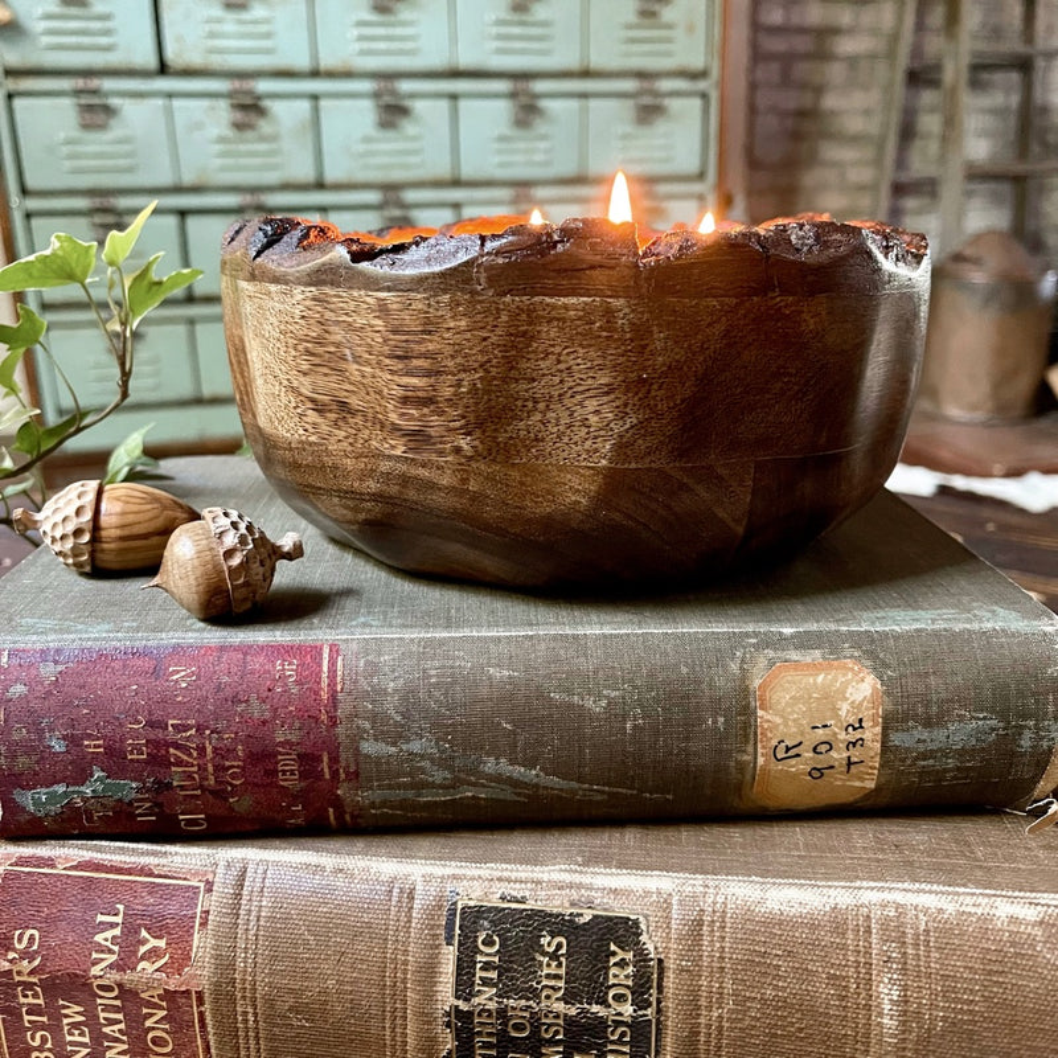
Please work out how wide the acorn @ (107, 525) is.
Around 2.3 centimeters.
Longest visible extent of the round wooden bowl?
Around 16.3 centimeters.
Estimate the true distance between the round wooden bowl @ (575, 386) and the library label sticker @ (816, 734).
Around 10.4 centimeters.
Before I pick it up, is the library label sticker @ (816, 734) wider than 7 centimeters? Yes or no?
No.
